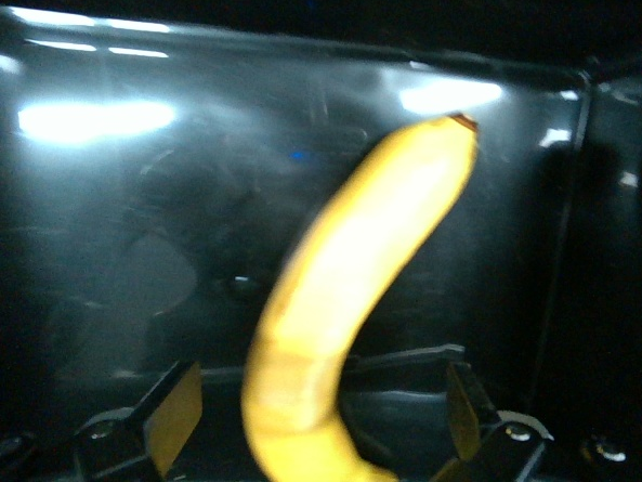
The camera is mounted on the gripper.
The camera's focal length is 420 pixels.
TCP move to the banana @ (357, 276) (L/R, U/D, F/B)	0.01 m to the right, then 0.04 m up, then 0.00 m back
